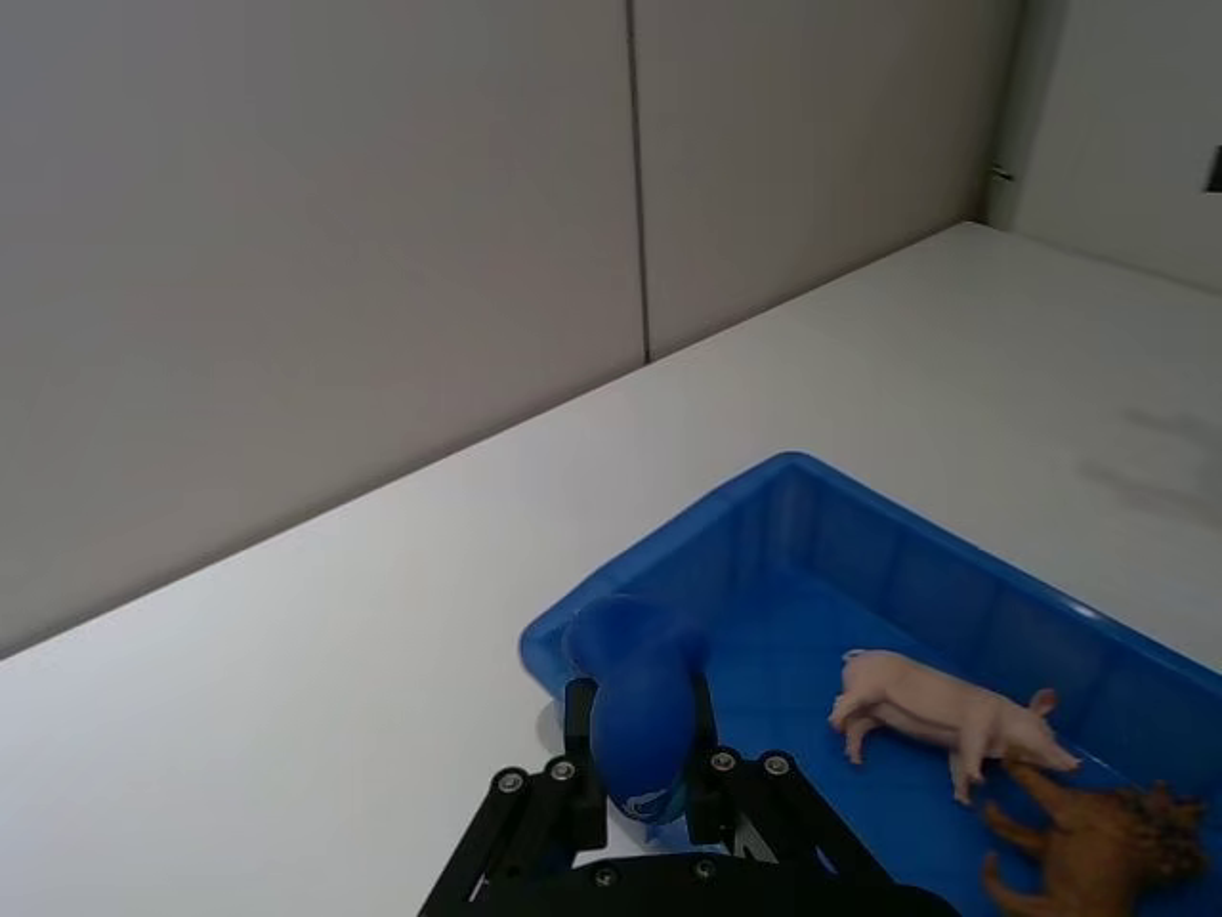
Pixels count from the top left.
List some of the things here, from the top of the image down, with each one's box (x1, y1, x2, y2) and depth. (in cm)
- blue plastic tray: [521, 453, 1222, 915], 40.6 cm
- pink toy pig: [829, 650, 1079, 804], 30.5 cm
- brown toy lion: [983, 760, 1207, 917], 26.0 cm

